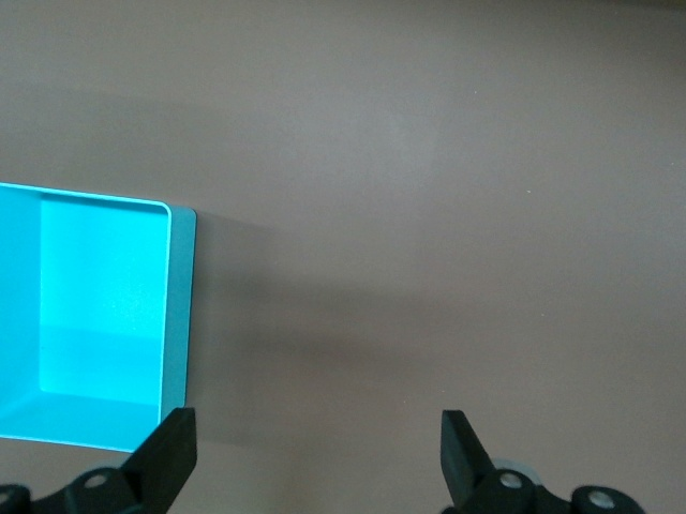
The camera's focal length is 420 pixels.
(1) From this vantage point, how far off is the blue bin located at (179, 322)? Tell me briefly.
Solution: 55.4 cm from the camera.
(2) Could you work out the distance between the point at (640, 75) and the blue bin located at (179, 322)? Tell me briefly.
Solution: Just about 69.3 cm.
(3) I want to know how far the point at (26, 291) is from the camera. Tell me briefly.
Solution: Depth: 57.3 cm.
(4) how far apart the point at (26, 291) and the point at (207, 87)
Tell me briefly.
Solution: They're about 37.9 cm apart.
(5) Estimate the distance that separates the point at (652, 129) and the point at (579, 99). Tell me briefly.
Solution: Approximately 10.7 cm.
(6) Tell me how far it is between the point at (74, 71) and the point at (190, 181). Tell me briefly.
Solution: roughly 21.3 cm
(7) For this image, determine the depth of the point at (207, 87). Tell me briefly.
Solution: 55.8 cm, roughly.
